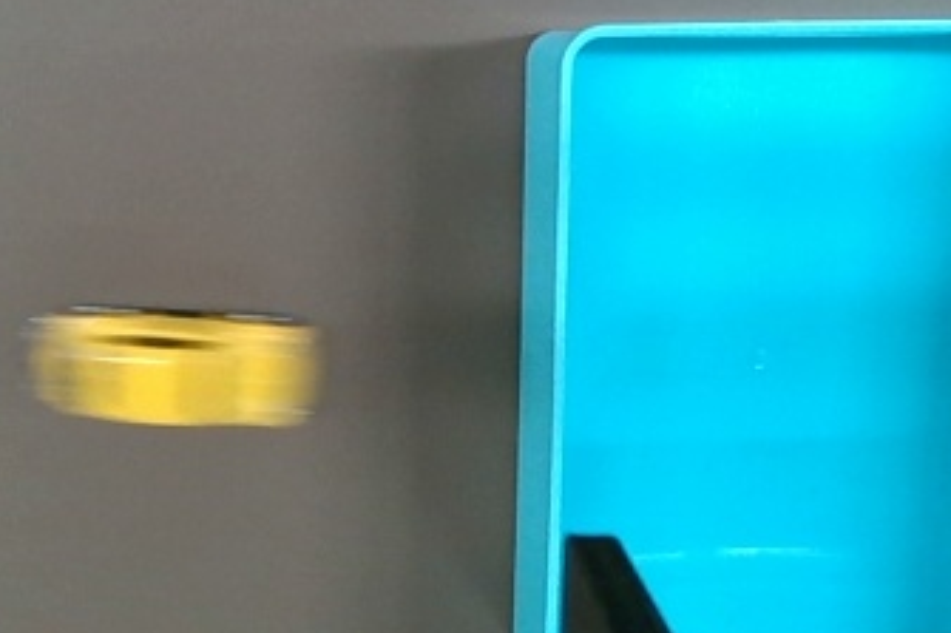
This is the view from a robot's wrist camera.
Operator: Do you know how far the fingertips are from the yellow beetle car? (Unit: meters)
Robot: 0.302m.
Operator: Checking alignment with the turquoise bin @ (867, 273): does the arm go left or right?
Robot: Right.
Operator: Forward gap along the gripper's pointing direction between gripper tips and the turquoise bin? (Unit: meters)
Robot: 0.332m.
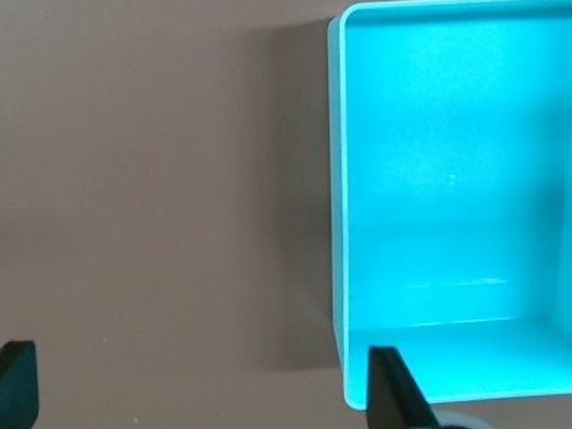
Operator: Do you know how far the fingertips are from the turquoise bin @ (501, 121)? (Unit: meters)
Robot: 0.429m.
